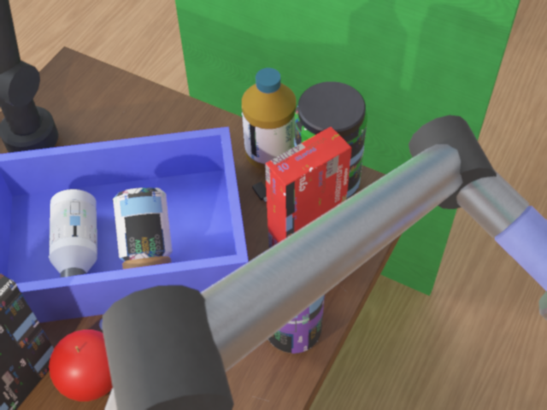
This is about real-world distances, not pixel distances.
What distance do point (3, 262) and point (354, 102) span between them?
0.460m

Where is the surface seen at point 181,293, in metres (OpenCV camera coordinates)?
(-0.046, 0.044, 0.395)

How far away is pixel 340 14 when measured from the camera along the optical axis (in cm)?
128.1

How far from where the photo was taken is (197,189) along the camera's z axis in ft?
3.369

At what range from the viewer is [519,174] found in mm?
1994

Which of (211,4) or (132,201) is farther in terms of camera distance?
(211,4)

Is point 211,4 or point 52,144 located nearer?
point 52,144

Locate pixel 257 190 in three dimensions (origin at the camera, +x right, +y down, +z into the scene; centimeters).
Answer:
(-2.0, -1.8, 102.0)

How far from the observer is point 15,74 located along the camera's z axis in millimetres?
950

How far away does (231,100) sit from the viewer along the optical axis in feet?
5.271

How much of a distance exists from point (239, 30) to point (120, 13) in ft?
3.443

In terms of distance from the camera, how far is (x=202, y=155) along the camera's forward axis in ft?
3.322

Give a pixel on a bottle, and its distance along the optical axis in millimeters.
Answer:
(267, 119), 964 millimeters

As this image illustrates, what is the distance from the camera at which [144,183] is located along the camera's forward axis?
40.70 inches

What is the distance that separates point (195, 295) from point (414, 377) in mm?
1369

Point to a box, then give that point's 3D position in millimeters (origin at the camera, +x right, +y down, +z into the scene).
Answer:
[306, 184], at (35, -22, 844)

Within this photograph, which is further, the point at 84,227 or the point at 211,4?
the point at 211,4

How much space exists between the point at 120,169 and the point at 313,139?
0.947ft

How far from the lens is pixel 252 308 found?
423mm
